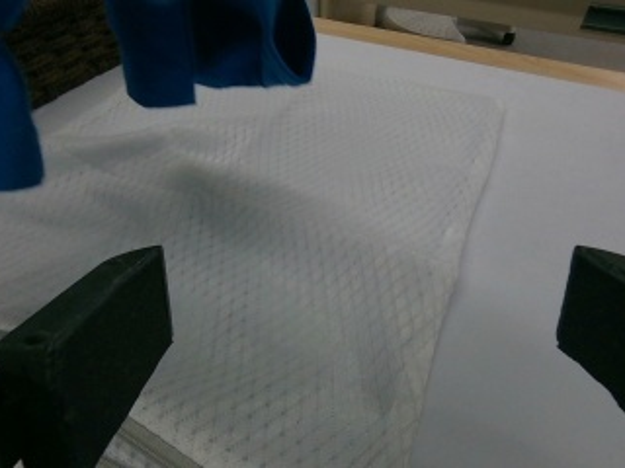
the spot at (334, 332)/the spot at (307, 429) farther from lens: spot at (334, 332)
the spot at (331, 268) z-depth (mm): 208
range to the spot at (620, 133) (mm): 293
the spot at (434, 275) depth from viewpoint (mm): 203
camera range to the spot at (477, 285) (mm): 201
distance camera to the spot at (586, 385) (mm): 164
the spot at (620, 133) / the spot at (477, 285) distance (mm): 194
est. distance the spot at (334, 332) to the spot at (331, 268) (mm): 35
